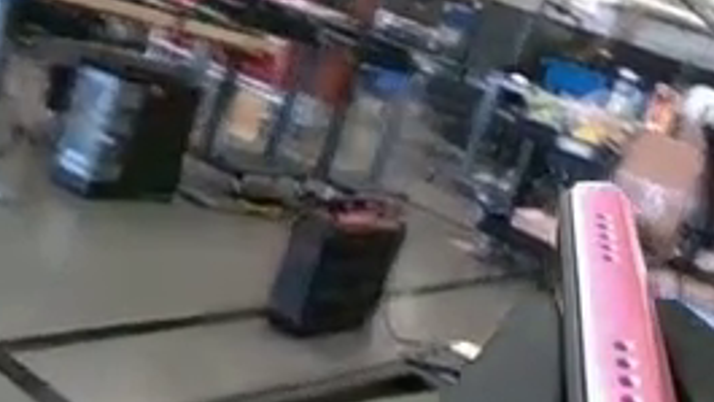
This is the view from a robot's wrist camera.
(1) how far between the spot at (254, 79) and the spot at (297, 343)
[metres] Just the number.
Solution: 1.953
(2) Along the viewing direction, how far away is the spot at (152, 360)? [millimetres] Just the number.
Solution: 2578
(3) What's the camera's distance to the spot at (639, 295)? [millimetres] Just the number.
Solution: 90
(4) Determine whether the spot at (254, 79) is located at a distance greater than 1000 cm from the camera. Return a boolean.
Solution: false
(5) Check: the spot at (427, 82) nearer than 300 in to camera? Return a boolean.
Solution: true
